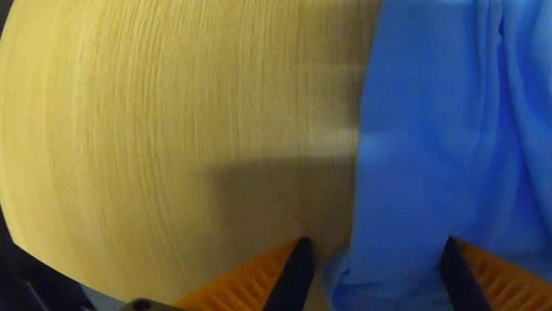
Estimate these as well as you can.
> How far does the camera sit from point (481,73)?
Approx. 0.096 m
> Who's closer to the camera, point (420,17) or the table @ (176,61)?
Point (420,17)
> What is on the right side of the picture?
A blue cloth
> For this image, is the camera closer to point (184,276) or not, when compared with point (334,171)?
Nope
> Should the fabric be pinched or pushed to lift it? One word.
Pinched
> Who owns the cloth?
The photo doesn't show who owns it, so I can't tell.
